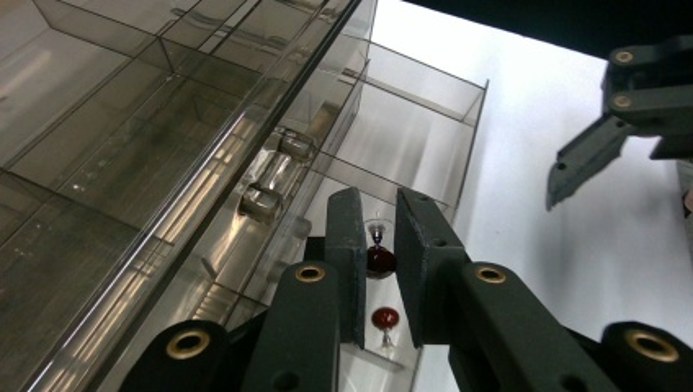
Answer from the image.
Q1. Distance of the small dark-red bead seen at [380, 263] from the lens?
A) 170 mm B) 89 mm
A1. B)

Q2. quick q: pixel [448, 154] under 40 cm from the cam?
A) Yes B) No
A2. A)

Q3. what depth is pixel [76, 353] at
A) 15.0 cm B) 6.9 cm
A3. B)

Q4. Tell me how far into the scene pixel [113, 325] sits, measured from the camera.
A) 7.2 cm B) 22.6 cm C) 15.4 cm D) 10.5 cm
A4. A)

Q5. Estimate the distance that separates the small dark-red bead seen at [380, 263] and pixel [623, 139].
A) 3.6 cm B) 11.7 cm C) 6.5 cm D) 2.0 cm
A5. B)

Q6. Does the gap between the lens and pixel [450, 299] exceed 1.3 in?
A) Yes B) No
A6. A)

